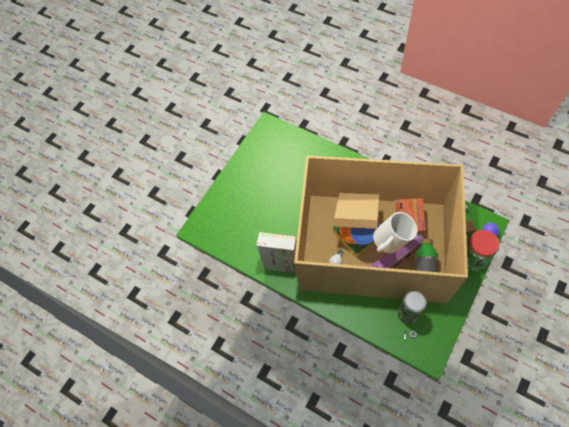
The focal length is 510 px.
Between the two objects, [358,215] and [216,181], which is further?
[216,181]

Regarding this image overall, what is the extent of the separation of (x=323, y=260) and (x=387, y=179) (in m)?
0.288

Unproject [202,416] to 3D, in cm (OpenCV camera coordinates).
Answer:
(-34.5, 85.2, 213.1)

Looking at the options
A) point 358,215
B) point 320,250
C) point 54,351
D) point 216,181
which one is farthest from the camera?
point 54,351

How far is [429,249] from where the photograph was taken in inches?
52.91

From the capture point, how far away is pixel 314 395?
2.134m

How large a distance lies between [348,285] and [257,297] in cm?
107.7

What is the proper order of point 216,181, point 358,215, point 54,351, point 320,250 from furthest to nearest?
1. point 54,351
2. point 216,181
3. point 320,250
4. point 358,215

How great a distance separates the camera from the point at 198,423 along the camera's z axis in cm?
212.0

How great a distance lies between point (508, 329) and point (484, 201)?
0.618 meters

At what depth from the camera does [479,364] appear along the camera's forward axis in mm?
2138

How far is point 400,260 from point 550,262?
1285 mm

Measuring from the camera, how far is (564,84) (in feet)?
7.618

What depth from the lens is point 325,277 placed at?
4.196 feet

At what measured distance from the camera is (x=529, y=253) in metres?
2.329

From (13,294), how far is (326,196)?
174.6cm

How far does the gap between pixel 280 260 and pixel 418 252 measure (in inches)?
14.49

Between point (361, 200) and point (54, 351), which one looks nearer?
point (361, 200)

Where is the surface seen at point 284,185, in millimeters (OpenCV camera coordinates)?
(-1, -86, 1554)

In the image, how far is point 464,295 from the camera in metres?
1.367

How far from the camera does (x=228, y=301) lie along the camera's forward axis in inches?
92.04

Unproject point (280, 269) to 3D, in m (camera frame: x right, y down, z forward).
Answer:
(-0.011, 0.159, 1.426)
